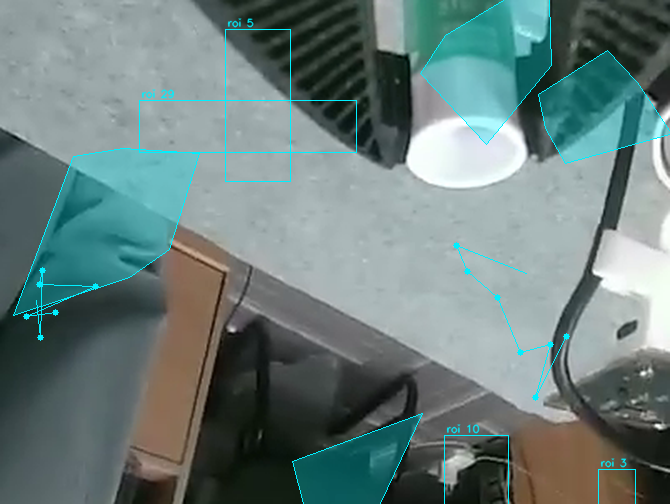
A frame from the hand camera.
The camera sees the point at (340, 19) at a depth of 0.098 metres.
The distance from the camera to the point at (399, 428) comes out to 1.852 metres.
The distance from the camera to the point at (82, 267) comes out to 0.949 metres.
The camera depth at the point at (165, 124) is 0.497 metres.
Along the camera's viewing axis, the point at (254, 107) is 0.475 metres out.
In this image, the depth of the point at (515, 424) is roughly 1.989 metres.
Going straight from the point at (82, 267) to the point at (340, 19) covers 0.904 metres.
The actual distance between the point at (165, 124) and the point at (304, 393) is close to 1.515 metres.
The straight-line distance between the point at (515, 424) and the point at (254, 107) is 1.697 metres.
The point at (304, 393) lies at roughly 1.946 metres from the camera.
